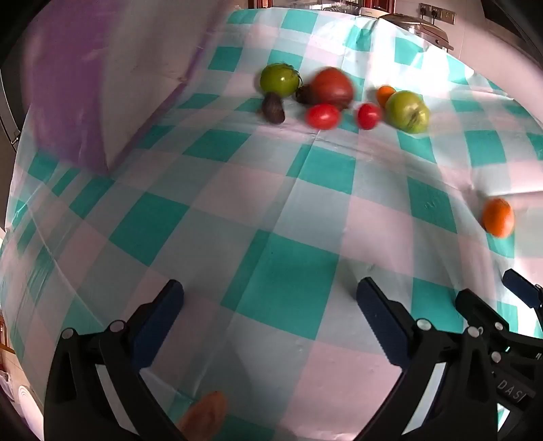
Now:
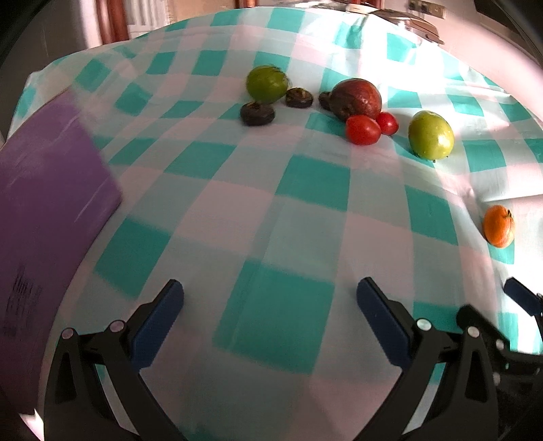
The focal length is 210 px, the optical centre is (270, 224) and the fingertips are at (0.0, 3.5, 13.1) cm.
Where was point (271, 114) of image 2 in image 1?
[282, 108]
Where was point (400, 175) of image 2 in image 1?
[403, 167]
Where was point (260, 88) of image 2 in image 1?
[273, 83]
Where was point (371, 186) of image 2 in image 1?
[375, 175]
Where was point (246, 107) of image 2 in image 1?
[259, 101]
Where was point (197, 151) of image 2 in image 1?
[212, 138]
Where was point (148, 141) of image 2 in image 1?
[166, 128]
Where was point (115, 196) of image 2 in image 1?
[130, 178]
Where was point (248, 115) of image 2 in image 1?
[262, 108]
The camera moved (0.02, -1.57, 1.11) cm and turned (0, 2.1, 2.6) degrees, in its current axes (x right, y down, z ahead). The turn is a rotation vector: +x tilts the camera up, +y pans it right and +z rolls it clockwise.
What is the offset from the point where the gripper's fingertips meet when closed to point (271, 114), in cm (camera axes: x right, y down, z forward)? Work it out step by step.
Match in image 1: (282, 108)
Lens distortion: too large to triangulate
Depth: about 20.9 cm
Right of the camera: about 0.0 cm
Down from the camera: about -12.2 cm
From the fingertips = (right, down, depth) - fingertips = (0.0, -12.2, 20.9) - (0.0, 3.5, 13.1) = (0.0, -15.7, 7.8) cm
Would closing now pinch that exact spot? no
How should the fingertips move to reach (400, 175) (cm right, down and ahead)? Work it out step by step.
Match in image 1: (403, 167)
Lens distortion: too large to triangulate
Depth: about 16.6 cm
Right of the camera: about 12.2 cm
Down from the camera: about -4.7 cm
From the fingertips = (right, down, depth) - fingertips = (12.2, -4.7, 16.6) - (0.0, 3.5, 13.1) = (12.2, -8.2, 3.5) cm
Would closing now pinch that exact spot? no
